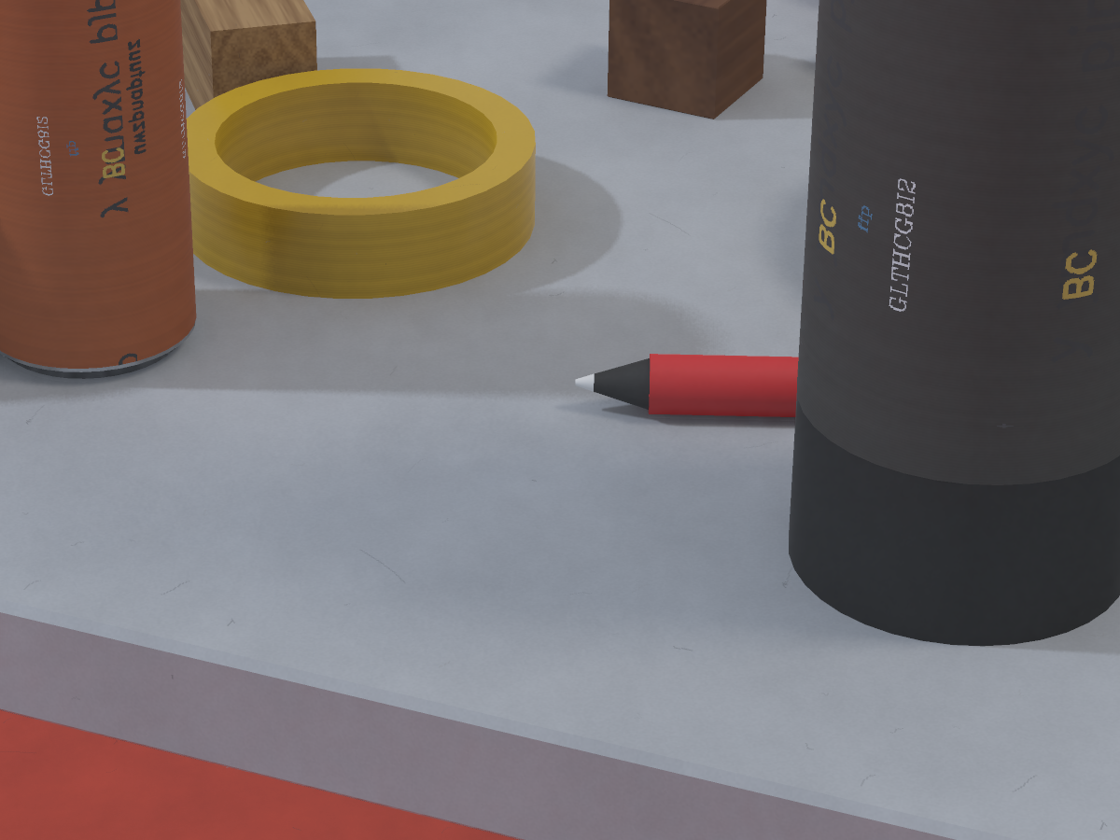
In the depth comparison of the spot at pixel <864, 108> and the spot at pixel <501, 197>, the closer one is the spot at pixel <864, 108>.
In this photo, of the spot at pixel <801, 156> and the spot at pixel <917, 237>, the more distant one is the spot at pixel <801, 156>.
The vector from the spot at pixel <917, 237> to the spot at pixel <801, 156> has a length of 26.6 cm.
